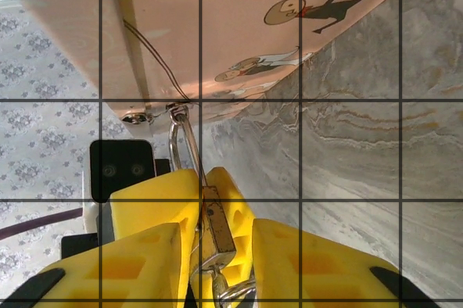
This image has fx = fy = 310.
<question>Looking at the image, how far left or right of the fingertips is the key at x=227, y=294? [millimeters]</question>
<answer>right 4 millimetres</answer>
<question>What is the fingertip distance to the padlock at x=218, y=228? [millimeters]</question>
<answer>about 14 millimetres</answer>
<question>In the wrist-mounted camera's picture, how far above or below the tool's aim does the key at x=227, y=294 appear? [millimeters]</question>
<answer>down 43 millimetres</answer>
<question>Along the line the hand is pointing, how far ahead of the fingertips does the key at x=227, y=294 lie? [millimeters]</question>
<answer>about 11 millimetres</answer>
